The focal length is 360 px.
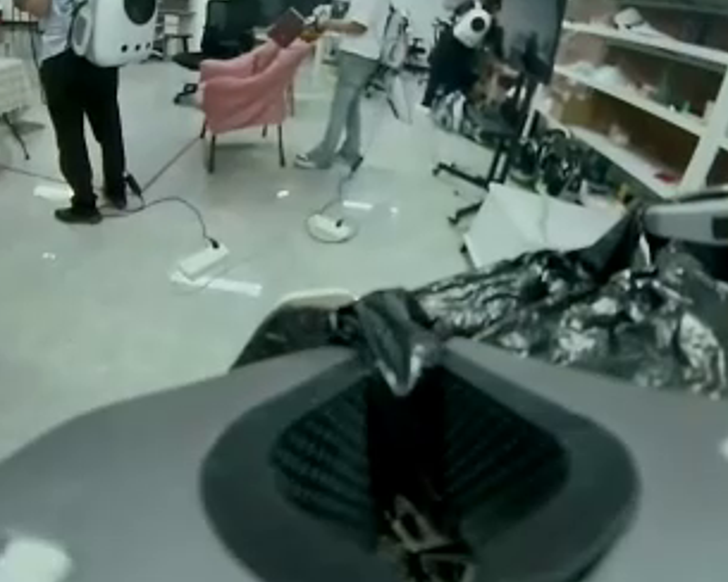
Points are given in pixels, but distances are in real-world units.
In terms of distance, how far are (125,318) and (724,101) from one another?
3022mm

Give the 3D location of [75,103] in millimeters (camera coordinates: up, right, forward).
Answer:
(730, -1355, 1271)

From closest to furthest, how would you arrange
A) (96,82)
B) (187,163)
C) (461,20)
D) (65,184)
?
(96,82) → (65,184) → (187,163) → (461,20)

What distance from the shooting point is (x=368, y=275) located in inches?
69.83

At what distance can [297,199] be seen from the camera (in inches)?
85.24

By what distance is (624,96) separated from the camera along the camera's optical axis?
1901 mm

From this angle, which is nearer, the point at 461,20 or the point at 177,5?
the point at 461,20

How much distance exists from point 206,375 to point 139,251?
0.76 meters

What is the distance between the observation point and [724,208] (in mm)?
204

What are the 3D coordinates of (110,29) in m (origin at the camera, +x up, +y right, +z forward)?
(0.910, -1.033, 1.003)

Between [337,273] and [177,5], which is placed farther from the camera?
[177,5]

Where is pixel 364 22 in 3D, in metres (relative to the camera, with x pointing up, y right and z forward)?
(1.609, -0.033, 1.772)

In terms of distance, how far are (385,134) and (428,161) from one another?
25.24 inches

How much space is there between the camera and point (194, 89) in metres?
3.10

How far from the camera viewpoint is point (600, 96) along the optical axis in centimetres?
233.6

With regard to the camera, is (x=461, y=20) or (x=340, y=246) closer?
(x=340, y=246)

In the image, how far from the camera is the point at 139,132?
8.068 ft

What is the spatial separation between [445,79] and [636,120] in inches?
93.81

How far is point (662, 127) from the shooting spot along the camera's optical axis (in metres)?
2.10

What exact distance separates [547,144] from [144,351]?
317.2cm

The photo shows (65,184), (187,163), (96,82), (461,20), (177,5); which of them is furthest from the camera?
(177,5)

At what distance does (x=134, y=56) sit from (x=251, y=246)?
3.352 feet

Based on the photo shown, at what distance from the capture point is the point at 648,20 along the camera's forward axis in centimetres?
204.0
